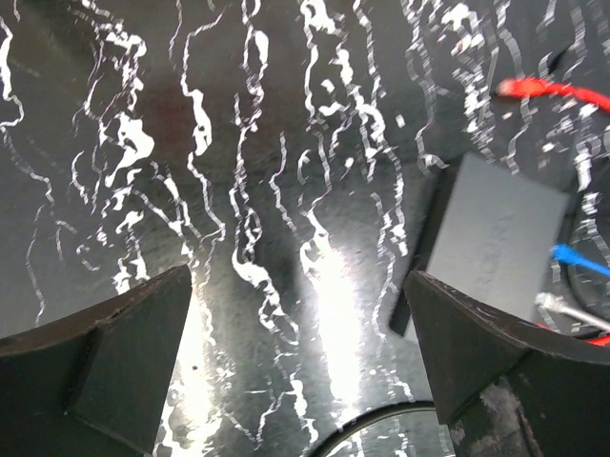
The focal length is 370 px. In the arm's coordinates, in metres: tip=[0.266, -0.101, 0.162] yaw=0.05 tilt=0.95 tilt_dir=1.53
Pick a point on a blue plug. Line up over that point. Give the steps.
Blue plug: pixel (564, 254)
Where the gripper would land: (279, 271)
Gap right in the image ≈ 0.251 m
Gap up in the image ≈ 0.016 m
Image right, in the arm's axes = (cos(yaw), sin(yaw)) = (cos(0.05), sin(0.05)) = (0.999, 0.050)
Image up, in the arm's axes = (-sin(yaw), cos(yaw)) = (-0.050, 0.999)
Move = gap right × image right + gap up × image up = 0.251 × (0.999, 0.050) + 0.016 × (-0.050, 0.999) = (0.250, 0.029) m
Goal = tip + move = (0.266, -0.101) + (0.250, 0.029) = (0.516, -0.072) m
Length of the move = √(0.250² + 0.029²) = 0.252 m
Lined up to begin with (within 0.02 m)? 0.252 ≥ 0.02, so no
